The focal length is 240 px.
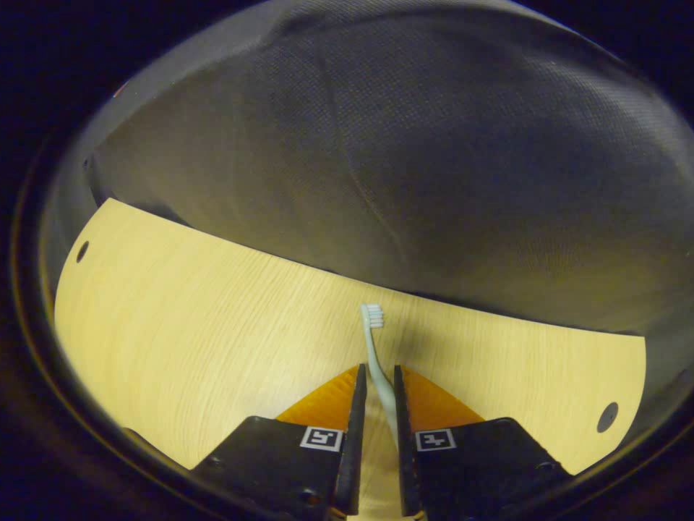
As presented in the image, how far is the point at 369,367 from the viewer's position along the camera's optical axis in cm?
13.7

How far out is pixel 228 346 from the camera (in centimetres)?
15.7

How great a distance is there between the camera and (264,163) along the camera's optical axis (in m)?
0.10

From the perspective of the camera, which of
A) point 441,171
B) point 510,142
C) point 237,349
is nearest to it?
point 510,142

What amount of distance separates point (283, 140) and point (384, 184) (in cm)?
5.2

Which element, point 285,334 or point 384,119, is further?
point 285,334

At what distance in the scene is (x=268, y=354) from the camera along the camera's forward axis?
153mm

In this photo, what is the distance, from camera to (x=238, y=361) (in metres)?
0.15

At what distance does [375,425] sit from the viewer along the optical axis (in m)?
0.11

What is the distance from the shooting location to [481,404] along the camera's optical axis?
0.383 feet

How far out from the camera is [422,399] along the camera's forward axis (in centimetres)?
8.2

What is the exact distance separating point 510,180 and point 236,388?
21.7cm

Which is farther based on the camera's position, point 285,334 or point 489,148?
point 285,334

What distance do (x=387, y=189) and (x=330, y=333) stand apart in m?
0.12

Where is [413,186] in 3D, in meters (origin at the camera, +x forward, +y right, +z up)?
(0.087, 0.026, 0.035)

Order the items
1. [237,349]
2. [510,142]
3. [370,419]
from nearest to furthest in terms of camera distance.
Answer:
[510,142]
[370,419]
[237,349]

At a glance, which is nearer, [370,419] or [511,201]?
[511,201]

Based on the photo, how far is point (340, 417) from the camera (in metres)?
0.07

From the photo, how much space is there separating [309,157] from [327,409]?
124 mm

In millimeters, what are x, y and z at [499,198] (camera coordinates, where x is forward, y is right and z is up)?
(73, 59, 29)

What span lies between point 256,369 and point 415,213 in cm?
15.9

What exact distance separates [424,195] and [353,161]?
0.03 metres

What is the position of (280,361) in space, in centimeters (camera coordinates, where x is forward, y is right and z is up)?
(14.9, -5.1, -8.2)
